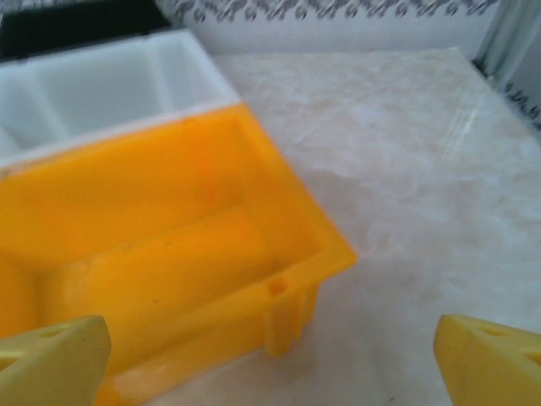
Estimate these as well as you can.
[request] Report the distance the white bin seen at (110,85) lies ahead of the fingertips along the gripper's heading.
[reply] 21.4 centimetres
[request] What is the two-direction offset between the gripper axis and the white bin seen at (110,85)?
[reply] left by 12.9 centimetres / up by 4.5 centimetres
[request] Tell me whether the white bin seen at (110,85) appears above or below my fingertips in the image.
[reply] above
